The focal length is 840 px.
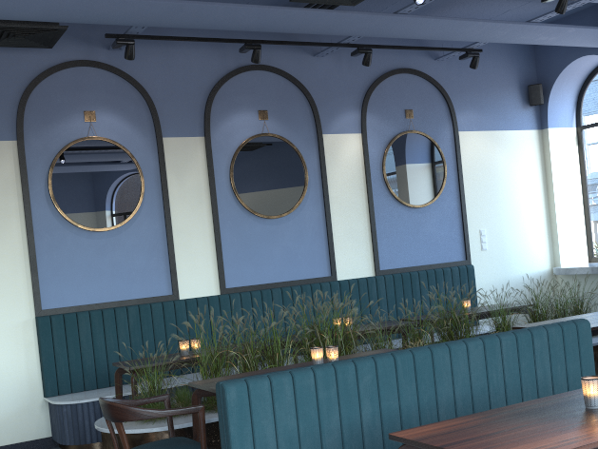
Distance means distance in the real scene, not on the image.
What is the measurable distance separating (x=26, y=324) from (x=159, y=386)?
7.07ft

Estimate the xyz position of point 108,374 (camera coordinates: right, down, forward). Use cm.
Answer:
(-170, 134, 756)

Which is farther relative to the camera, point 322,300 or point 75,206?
point 322,300

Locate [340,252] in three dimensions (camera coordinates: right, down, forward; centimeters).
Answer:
(44, 30, 882)

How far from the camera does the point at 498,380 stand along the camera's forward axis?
14.0 ft

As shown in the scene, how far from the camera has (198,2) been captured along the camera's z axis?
6624 millimetres

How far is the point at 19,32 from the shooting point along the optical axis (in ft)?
22.4

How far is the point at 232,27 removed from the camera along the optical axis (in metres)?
7.07

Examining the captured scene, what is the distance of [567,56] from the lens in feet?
32.2

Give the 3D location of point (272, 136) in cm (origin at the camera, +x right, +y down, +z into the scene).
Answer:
(-26, -88, 854)

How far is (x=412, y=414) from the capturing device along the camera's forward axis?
401cm

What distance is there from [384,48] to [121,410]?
19.4 feet

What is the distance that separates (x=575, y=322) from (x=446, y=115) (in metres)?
5.32

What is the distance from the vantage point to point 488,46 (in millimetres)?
9939

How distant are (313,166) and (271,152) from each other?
49 centimetres

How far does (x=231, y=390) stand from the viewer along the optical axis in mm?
3607

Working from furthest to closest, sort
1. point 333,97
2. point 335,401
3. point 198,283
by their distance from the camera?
point 333,97 > point 198,283 > point 335,401

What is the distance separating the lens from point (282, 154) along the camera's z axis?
8.59 metres

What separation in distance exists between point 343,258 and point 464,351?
184 inches

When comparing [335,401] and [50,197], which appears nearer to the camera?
[335,401]

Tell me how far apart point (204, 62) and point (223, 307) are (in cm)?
238

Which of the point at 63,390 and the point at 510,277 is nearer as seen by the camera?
the point at 63,390

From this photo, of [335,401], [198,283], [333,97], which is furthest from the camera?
[333,97]
